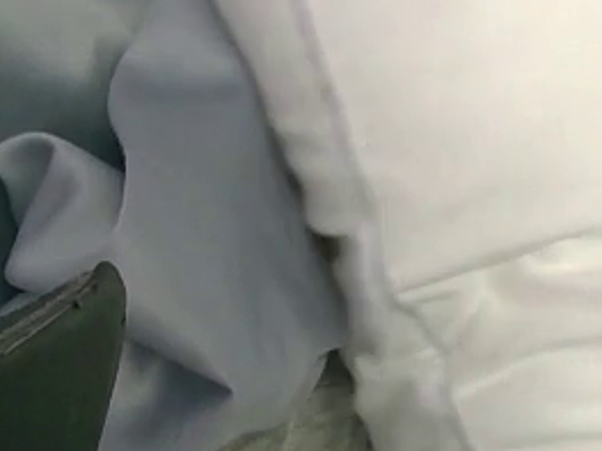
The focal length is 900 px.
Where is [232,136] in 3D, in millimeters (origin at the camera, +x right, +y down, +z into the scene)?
(-22, -29, 295)

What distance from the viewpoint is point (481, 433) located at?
0.278m

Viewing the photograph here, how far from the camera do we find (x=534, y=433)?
0.273 meters

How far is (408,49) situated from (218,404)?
121 millimetres

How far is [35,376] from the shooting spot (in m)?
0.120

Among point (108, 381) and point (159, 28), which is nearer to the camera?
point (108, 381)

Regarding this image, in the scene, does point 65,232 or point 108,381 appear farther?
point 65,232

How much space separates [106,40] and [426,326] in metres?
0.160

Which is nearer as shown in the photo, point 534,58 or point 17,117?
point 534,58

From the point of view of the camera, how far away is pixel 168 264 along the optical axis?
0.265 metres

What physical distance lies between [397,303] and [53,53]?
15.0 centimetres

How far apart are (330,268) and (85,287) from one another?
6.51 inches

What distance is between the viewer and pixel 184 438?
0.925 feet

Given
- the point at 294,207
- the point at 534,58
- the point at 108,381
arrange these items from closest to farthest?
the point at 108,381 → the point at 534,58 → the point at 294,207

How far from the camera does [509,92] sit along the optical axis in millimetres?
265

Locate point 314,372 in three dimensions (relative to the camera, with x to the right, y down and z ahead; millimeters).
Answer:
(5, 48, 297)

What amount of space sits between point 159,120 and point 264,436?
0.171 metres

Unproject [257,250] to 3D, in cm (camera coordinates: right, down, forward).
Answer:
(-1.3, 0.8, 28.8)

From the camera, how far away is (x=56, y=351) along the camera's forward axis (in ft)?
0.416

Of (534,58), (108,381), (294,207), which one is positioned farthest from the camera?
(294,207)

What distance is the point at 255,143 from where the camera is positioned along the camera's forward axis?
0.980 feet

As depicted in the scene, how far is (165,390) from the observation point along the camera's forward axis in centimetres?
28.1

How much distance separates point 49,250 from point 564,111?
16.2 centimetres
